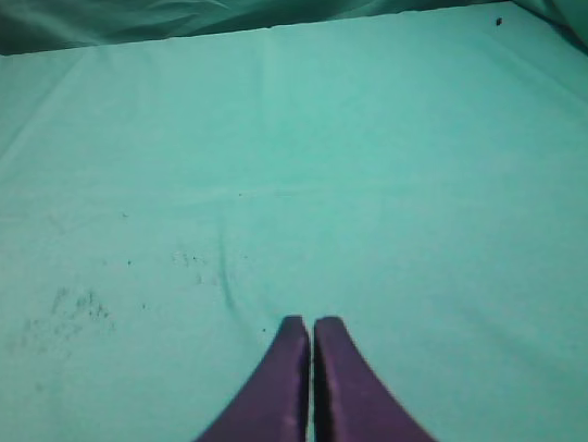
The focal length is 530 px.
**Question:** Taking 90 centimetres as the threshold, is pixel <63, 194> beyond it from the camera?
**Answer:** No.

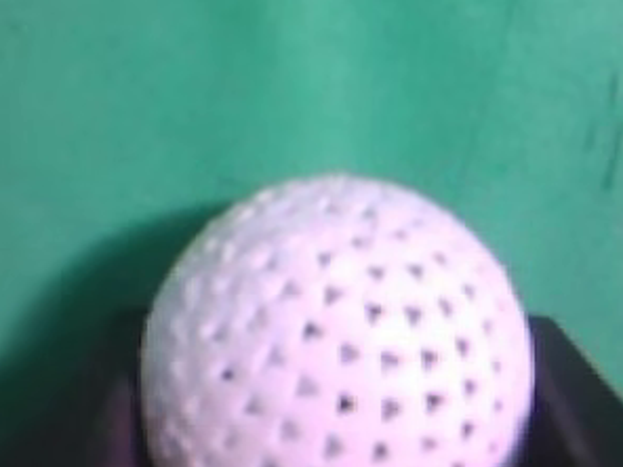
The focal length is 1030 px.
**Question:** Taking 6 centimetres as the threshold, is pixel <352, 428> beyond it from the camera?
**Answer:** Yes.

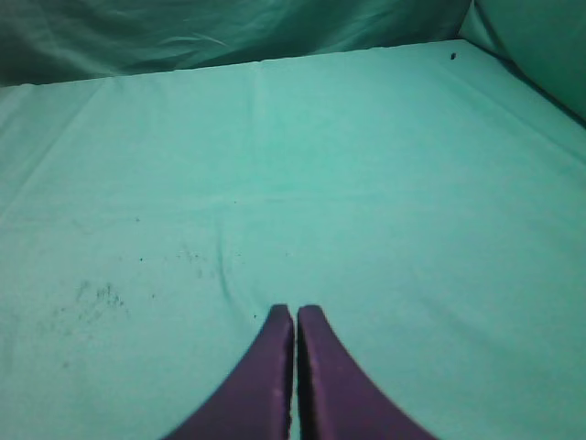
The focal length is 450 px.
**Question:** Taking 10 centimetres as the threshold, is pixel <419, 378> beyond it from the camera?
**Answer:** Yes.

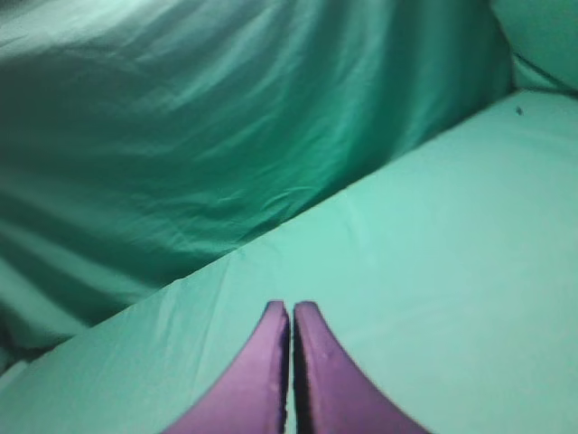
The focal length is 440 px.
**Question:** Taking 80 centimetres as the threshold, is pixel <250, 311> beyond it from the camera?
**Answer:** No.

